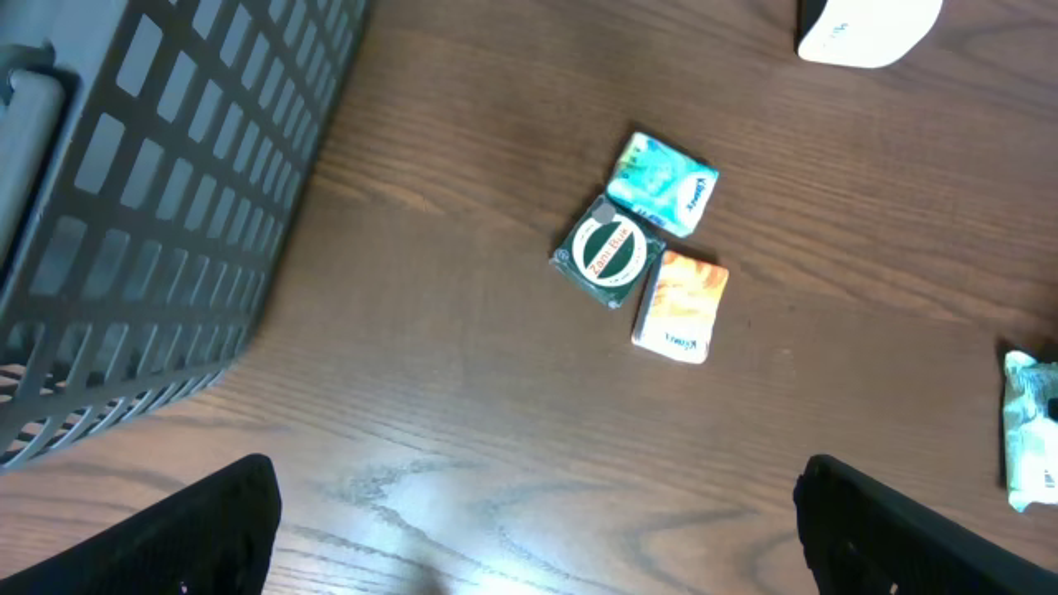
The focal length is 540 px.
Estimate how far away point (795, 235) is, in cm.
44.2
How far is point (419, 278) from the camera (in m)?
0.414
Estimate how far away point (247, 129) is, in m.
0.268
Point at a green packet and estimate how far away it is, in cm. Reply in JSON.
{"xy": [604, 257], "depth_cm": 40.0}
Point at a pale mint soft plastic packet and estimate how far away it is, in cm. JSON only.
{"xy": [1030, 428], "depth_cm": 42.6}
